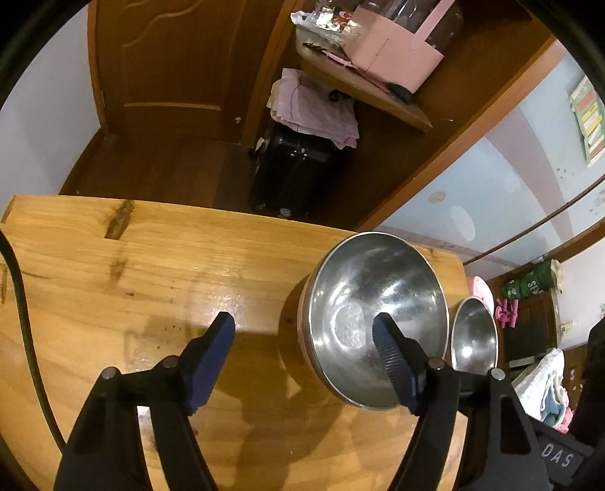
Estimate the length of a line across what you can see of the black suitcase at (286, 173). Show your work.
Physical size ≈ 23.6 cm
Endpoints: (256, 163), (320, 184)
Size in pixels = √((320 − 256)² + (184 − 163)²) = 67 px
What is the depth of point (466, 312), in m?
0.19
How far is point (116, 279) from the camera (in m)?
0.14
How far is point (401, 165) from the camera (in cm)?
48.0
